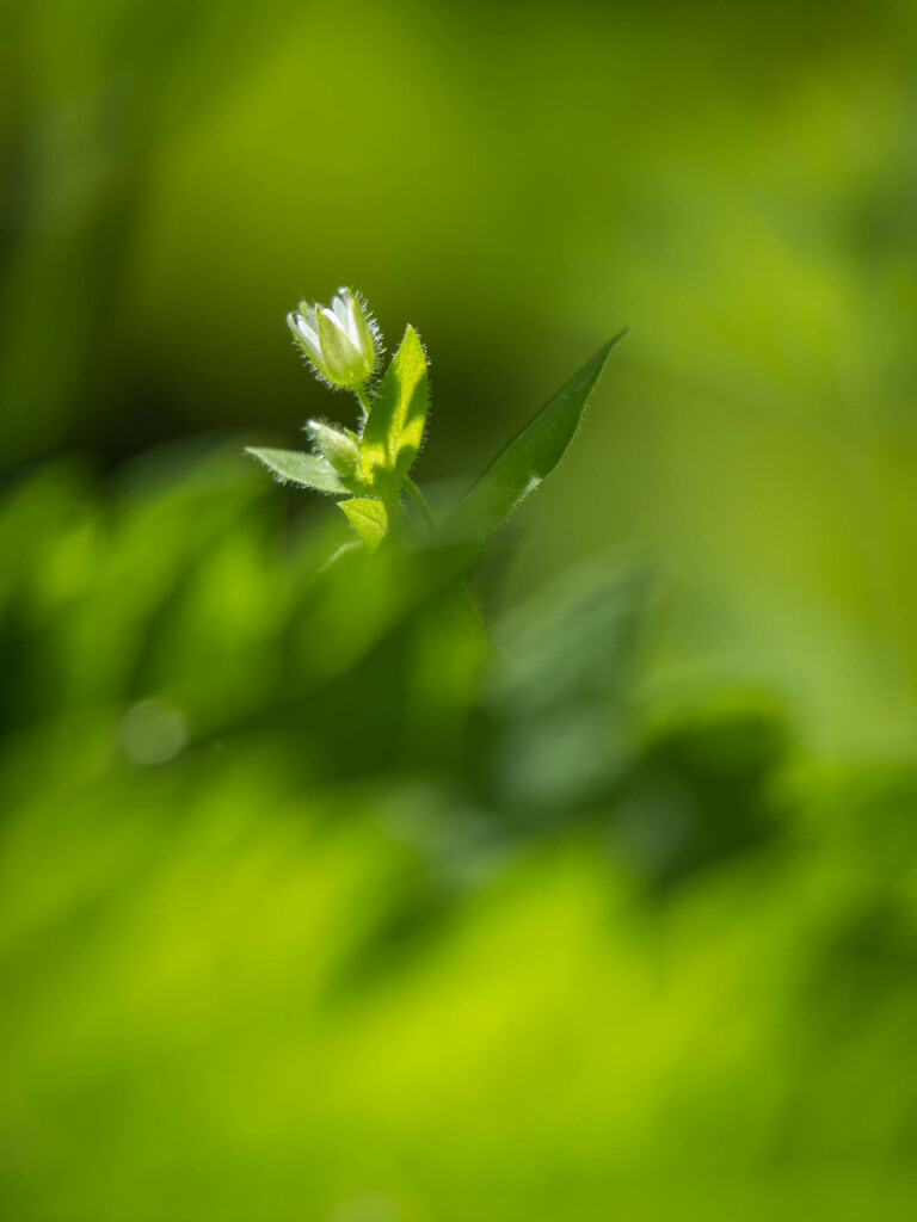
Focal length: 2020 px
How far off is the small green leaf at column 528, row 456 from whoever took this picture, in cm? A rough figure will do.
12
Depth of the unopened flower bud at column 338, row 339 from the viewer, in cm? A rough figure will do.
13
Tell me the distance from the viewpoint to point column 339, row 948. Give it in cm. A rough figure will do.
11
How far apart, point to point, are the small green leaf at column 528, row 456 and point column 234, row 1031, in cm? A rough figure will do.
4
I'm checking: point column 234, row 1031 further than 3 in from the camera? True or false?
true
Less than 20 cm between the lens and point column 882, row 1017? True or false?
true
